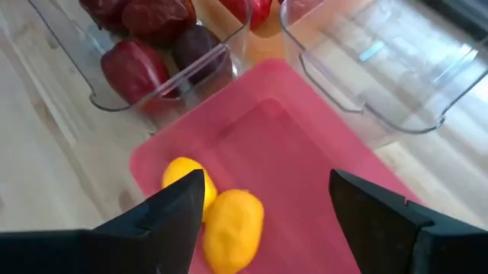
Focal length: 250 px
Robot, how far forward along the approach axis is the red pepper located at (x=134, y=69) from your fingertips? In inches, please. 6.9 in.
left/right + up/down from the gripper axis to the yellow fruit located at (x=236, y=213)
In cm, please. Left 2.3 cm; down 9.0 cm.
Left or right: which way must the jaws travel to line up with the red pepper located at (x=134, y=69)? Left.
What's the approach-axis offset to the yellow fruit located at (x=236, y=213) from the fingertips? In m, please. 0.094 m.
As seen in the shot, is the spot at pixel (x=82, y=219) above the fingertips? No.
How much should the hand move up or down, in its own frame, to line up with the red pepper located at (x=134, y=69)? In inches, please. Up 1.3 in.
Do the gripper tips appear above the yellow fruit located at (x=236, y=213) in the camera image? Yes.
